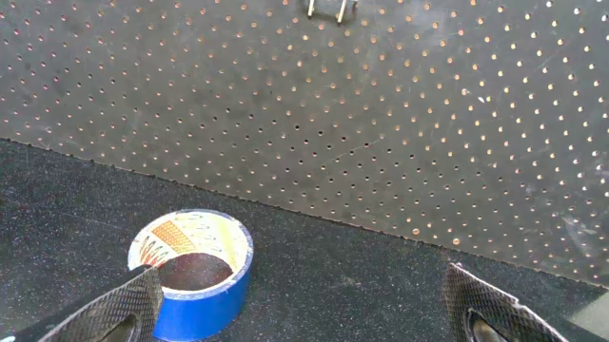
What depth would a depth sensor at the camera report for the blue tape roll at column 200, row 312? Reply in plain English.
It's 8.2 in away.
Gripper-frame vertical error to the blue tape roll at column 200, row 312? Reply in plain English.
Move 4.2 in down.
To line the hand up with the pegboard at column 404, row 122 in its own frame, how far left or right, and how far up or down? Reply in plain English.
Shift 4.0 in right and 1.3 in down.
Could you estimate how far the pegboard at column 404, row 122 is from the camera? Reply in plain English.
The pegboard at column 404, row 122 sits about 12.9 in away.
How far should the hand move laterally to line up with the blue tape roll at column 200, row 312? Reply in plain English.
Something like 2.8 in left.
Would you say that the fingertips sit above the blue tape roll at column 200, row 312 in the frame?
Yes.
